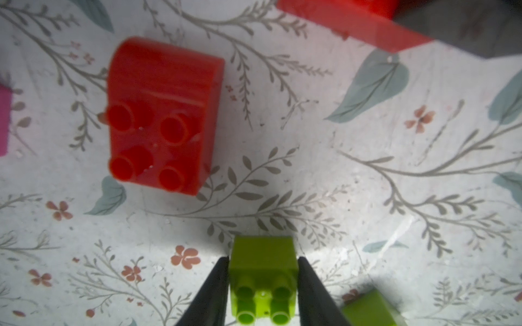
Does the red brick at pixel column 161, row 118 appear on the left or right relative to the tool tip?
Left
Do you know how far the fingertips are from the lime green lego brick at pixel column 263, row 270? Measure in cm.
1.5 cm
